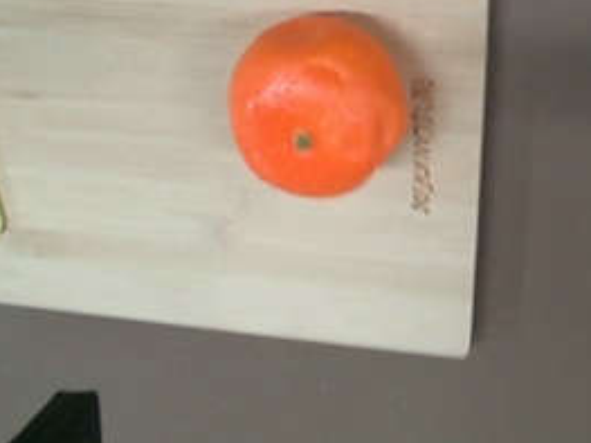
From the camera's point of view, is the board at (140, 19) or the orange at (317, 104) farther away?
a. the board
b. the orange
a

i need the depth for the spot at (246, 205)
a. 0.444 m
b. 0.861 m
a

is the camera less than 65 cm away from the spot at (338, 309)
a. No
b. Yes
b

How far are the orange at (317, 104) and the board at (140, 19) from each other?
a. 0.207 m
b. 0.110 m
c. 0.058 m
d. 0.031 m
b

